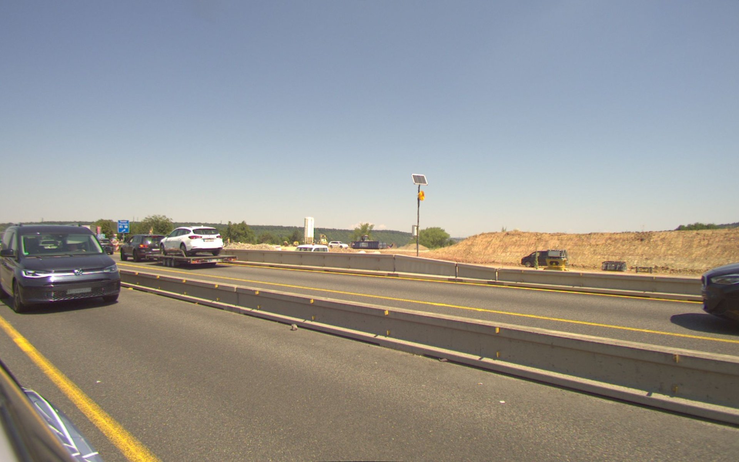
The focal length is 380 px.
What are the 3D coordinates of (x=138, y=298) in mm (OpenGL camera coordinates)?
(-5532, -1654, -9429)

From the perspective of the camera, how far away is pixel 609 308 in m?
7.66

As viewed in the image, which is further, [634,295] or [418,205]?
[418,205]

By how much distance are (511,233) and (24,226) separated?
188 ft

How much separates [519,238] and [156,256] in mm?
49063

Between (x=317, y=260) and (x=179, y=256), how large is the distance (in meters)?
7.10

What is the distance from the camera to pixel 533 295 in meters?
9.25

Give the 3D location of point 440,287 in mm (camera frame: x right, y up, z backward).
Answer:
(2181, -1598, -10852)

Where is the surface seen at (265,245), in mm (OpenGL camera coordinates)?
(-12308, -1915, -48114)

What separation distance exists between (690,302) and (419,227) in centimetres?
788

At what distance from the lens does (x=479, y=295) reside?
9295 millimetres

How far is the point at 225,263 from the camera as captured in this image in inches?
695

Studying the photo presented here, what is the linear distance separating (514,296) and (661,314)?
2.86m

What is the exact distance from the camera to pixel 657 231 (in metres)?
45.4

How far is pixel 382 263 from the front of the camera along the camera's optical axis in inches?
556

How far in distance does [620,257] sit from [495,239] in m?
17.1

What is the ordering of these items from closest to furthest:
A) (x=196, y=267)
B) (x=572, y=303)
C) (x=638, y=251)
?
1. (x=572, y=303)
2. (x=196, y=267)
3. (x=638, y=251)

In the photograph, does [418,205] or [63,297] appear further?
[418,205]

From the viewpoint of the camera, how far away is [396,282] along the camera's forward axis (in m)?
12.3

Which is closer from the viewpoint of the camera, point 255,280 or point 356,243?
point 255,280

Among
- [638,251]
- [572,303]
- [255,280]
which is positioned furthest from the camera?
[638,251]

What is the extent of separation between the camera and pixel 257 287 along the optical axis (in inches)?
443

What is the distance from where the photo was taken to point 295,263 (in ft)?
57.4
